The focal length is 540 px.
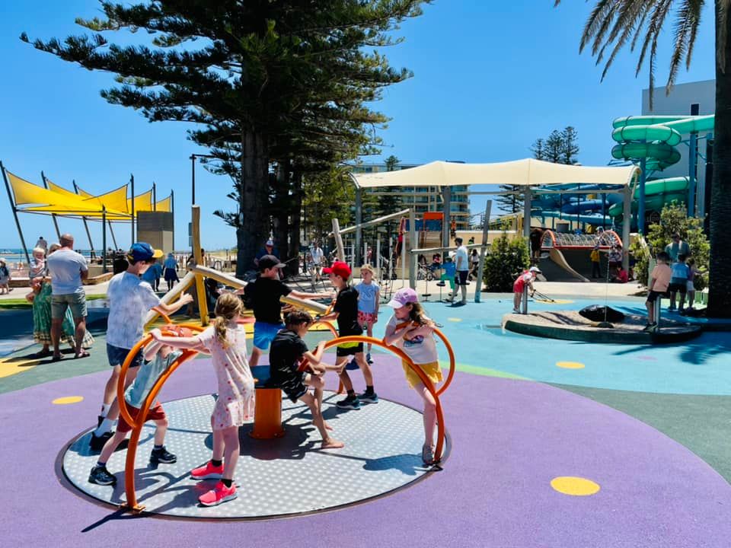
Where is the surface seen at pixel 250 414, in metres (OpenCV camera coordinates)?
(-0.83, 1.02, 3.92)

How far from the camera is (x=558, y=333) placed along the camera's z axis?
10.4 metres

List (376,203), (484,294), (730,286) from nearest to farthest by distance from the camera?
(730,286), (484,294), (376,203)

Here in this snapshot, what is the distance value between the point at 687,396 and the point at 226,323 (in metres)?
5.56

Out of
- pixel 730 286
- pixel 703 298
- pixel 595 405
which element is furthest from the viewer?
pixel 703 298

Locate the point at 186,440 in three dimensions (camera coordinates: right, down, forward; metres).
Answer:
(-1.63, 1.51, 4.93)

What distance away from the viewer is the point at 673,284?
42.5ft

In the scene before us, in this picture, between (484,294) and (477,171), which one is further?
(477,171)

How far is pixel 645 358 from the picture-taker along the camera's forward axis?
28.2 ft

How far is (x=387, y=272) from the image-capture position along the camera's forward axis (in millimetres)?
23203

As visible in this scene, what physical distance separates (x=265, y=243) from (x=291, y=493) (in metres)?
13.3

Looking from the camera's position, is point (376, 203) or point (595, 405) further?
point (376, 203)

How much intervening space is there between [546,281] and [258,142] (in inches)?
569

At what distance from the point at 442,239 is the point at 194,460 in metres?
27.5

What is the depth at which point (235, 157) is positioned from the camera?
955 inches

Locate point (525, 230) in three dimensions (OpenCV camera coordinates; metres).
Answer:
(7.71, -2.07, 26.06)

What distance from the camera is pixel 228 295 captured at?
12.7 feet

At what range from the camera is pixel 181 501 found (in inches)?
146

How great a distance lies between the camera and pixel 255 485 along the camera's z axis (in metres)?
3.97

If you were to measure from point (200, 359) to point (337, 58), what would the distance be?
11.3m

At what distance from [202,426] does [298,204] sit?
17.1 m

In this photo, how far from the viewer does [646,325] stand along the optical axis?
35.8ft
